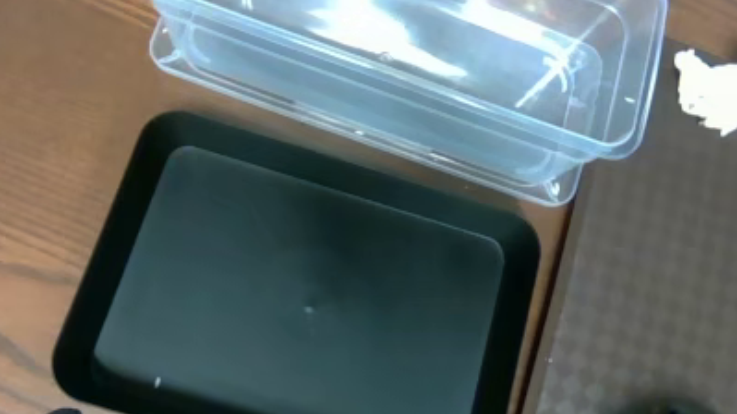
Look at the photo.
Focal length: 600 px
How much distance lies between point x=689, y=241 and point x=185, y=411, point to point? In inches, please. 15
Tell me the distance from the viewpoint to point x=689, y=241. In inches, please. 18
Compute the depth of point x=462, y=296 in camera coordinates. In inches, please. 16
